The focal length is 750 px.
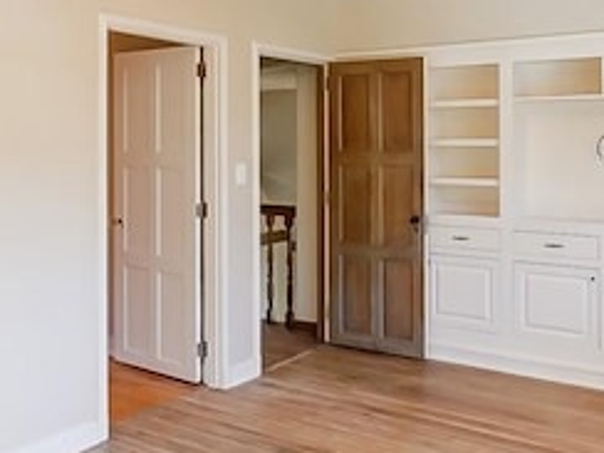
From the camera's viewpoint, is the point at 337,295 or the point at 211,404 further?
the point at 337,295

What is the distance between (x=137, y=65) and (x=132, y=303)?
1519mm

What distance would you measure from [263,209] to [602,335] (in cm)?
292

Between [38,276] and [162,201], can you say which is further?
[162,201]

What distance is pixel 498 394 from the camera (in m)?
4.38

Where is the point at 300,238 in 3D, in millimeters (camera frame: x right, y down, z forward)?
(11, 81, 6050)

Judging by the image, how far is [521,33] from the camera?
4.53m

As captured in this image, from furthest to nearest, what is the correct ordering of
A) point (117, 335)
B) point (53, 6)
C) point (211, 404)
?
point (117, 335), point (211, 404), point (53, 6)

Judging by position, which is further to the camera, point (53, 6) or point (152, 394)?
point (152, 394)

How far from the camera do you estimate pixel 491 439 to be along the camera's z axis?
374 cm

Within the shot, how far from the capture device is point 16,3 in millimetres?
3333

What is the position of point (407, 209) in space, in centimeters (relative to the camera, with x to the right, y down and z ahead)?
(73, -13, 505)

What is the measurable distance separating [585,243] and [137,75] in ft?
9.68

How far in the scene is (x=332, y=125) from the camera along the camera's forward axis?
532cm

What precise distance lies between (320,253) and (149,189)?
4.69 ft

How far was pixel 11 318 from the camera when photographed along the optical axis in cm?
348

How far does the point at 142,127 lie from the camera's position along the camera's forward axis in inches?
187

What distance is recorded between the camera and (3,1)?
3286mm

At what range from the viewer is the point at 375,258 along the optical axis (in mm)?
5256

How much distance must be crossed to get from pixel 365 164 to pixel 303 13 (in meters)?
1.12

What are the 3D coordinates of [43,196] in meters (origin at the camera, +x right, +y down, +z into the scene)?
(-1.16, -0.15, 3.53)

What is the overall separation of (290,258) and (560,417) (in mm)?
2727

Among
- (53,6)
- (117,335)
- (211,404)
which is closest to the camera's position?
(53,6)
